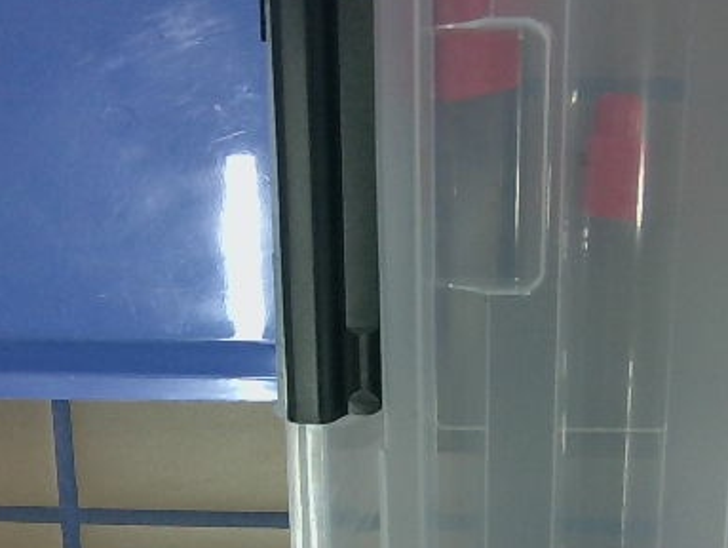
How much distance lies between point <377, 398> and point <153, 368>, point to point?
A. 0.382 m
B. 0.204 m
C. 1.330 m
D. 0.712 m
B. 0.204 m
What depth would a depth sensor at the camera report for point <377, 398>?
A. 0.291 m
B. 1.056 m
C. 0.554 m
A. 0.291 m
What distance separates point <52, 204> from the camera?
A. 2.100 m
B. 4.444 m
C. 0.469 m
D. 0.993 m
C. 0.469 m
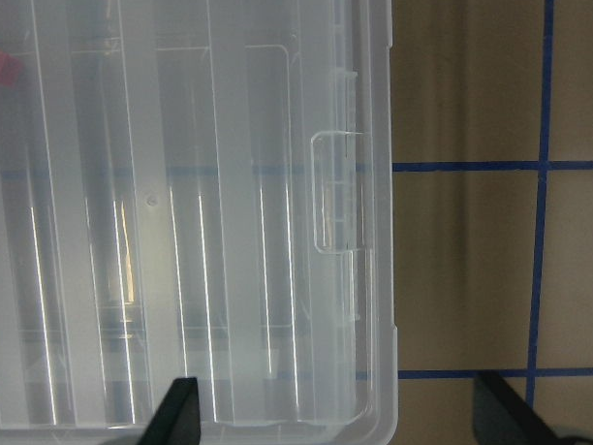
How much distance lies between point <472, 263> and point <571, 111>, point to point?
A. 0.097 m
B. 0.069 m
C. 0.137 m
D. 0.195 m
D. 0.195 m
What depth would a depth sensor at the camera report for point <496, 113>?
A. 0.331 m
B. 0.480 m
B. 0.480 m
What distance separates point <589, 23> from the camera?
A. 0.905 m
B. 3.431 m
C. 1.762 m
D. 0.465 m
D. 0.465 m
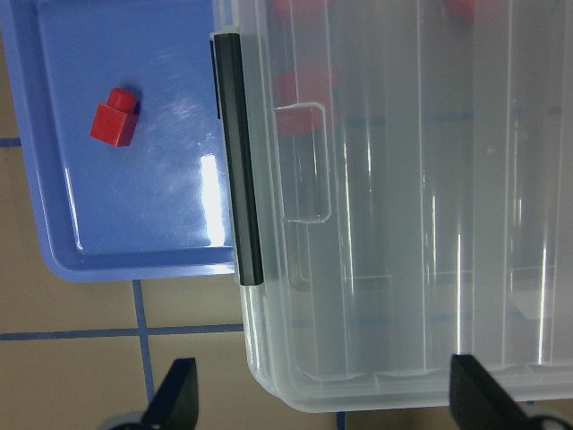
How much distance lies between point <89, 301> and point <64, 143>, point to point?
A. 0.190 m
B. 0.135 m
A. 0.190 m
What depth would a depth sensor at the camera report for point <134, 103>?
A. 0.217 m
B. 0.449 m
B. 0.449 m
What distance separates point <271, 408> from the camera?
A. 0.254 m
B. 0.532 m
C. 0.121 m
B. 0.532 m
